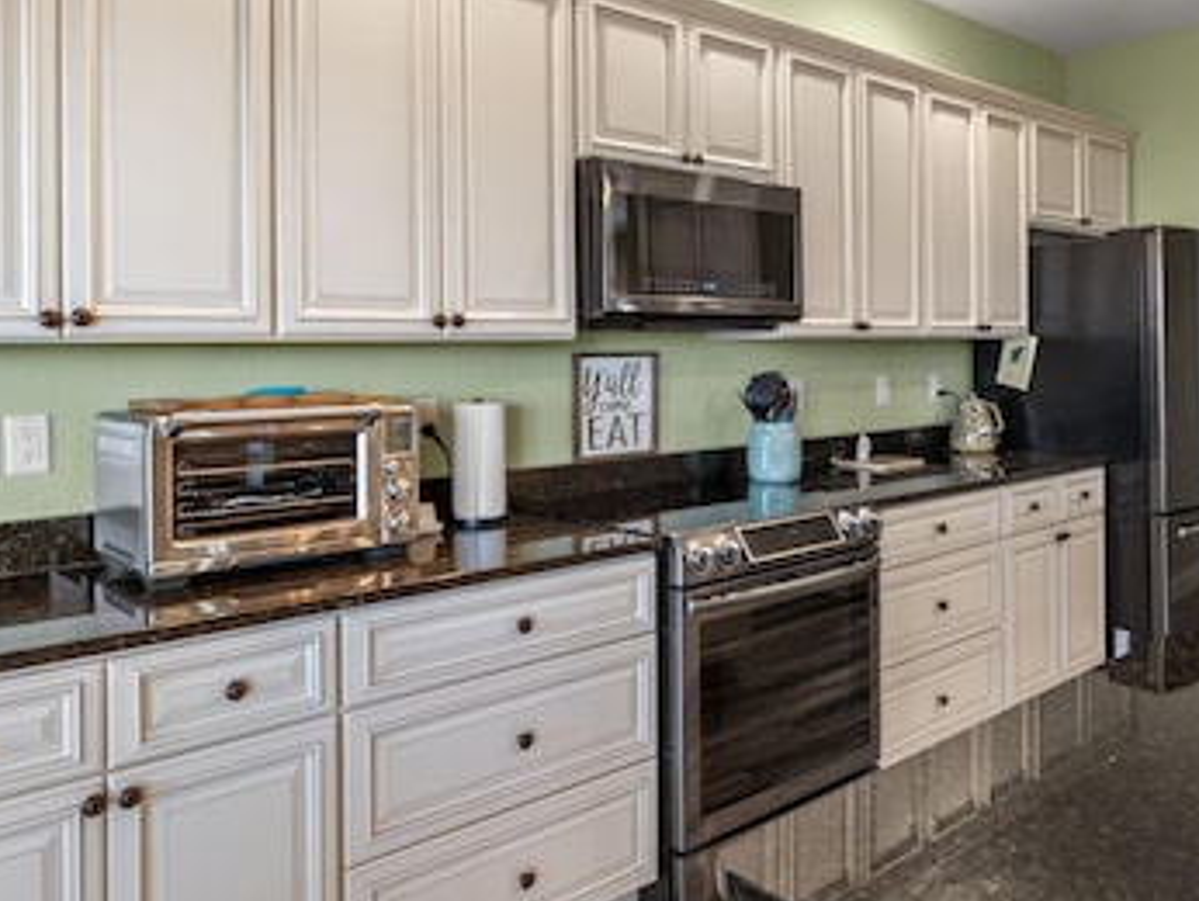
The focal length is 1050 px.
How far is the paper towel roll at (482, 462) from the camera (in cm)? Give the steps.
Edge pixels: (477, 399), (478, 525)
Physical size: about 31.3 cm
Size in pixels = sqrt((478 - 477)^2 + (525 - 399)^2) = 126 px
Distance from the camera = focal length * physical size / size in pixels = 1050 * 31.3 / 126 = 260.8 cm
